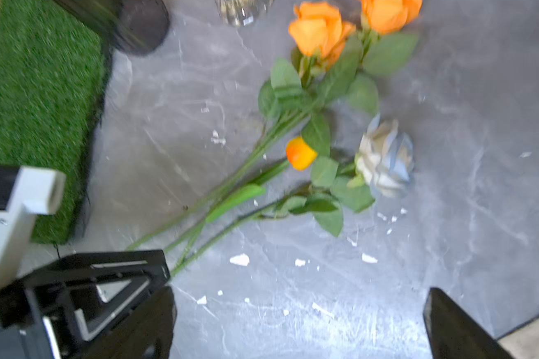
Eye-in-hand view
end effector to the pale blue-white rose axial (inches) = 7.4
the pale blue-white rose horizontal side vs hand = right
